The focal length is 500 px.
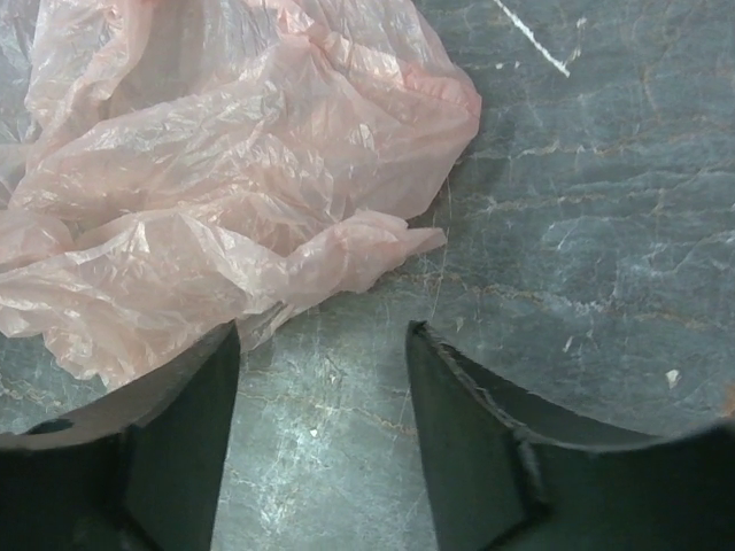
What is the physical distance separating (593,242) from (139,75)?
191 millimetres

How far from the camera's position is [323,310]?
218 mm

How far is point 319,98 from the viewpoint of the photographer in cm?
16.4

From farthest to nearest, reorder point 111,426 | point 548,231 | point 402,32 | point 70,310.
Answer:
point 548,231, point 402,32, point 70,310, point 111,426

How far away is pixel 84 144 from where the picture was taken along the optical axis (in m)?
0.193

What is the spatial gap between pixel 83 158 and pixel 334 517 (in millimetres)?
177

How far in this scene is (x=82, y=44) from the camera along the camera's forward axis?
0.674 feet

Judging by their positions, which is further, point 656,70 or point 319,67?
point 656,70

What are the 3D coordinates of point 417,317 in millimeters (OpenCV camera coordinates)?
(20, 17, 205)

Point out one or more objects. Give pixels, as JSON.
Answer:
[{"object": "bag", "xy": [163, 196]}]

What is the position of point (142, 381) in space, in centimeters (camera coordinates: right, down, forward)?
(-4.4, 2.1, 9.5)

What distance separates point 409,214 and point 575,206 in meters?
0.064

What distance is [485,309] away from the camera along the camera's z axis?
0.197 meters

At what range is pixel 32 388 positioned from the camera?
10.35 inches

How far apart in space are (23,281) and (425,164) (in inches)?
5.40

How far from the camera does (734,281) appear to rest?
17.4cm

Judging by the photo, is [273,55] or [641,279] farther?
[641,279]

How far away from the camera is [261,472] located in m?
0.211
